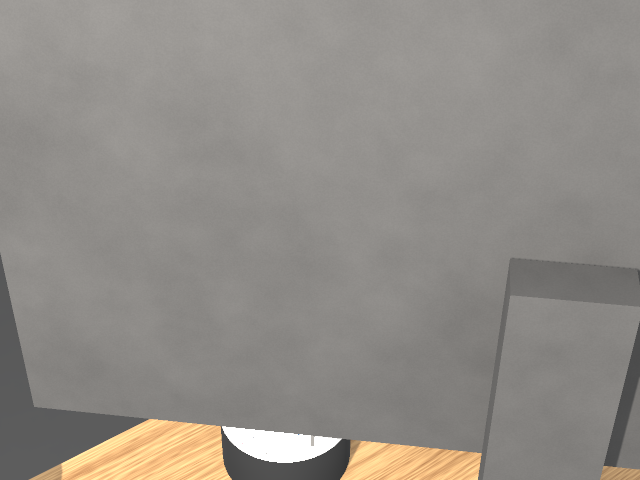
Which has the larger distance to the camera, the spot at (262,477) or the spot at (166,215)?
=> The spot at (262,477).
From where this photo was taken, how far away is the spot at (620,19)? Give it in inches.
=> 16.1 inches.
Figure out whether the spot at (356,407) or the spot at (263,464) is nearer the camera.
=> The spot at (356,407).
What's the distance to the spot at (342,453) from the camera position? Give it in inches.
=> 28.7 inches.
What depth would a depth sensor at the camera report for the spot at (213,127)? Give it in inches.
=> 18.2 inches.
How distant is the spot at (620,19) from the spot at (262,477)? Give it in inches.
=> 16.3 inches.
